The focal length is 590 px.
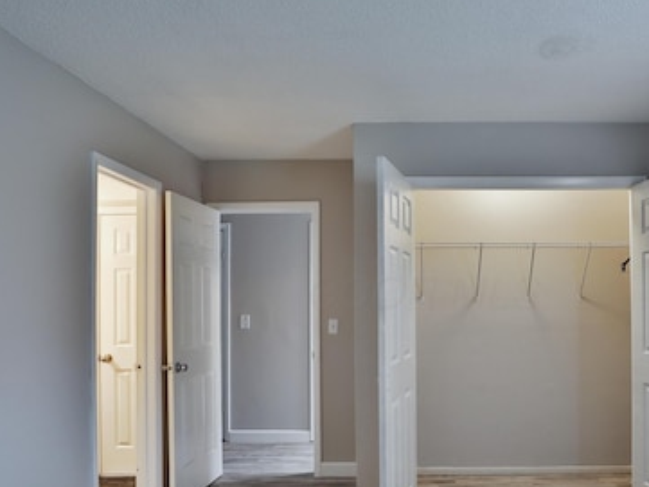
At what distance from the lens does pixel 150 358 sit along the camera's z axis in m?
3.77

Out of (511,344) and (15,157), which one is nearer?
(15,157)

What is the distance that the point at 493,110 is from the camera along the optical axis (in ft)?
10.7

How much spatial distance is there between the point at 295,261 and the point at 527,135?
2725 millimetres

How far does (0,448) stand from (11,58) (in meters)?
1.53

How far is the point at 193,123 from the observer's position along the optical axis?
146 inches

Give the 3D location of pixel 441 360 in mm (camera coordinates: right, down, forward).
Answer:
(867, 864, 4208)

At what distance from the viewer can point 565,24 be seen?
221cm

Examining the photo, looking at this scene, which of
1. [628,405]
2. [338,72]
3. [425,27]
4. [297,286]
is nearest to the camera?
[425,27]

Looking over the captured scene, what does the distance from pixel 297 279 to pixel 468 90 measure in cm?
299

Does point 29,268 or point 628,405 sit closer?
point 29,268

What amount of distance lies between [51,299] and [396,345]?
1.59m

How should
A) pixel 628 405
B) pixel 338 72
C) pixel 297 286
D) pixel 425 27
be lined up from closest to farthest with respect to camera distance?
1. pixel 425 27
2. pixel 338 72
3. pixel 628 405
4. pixel 297 286

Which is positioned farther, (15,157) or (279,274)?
(279,274)

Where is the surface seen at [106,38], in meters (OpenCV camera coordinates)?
(-0.85, -0.81, 2.62)

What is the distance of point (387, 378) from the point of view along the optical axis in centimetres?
280

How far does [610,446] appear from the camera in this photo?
3909mm

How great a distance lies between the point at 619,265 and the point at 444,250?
51.1 inches

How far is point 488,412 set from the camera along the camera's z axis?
409 cm

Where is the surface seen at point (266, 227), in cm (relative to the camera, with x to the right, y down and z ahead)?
(-50, -14, 567)

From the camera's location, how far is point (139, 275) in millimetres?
3815

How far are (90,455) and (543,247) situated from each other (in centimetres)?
313

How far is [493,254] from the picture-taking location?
13.8 feet
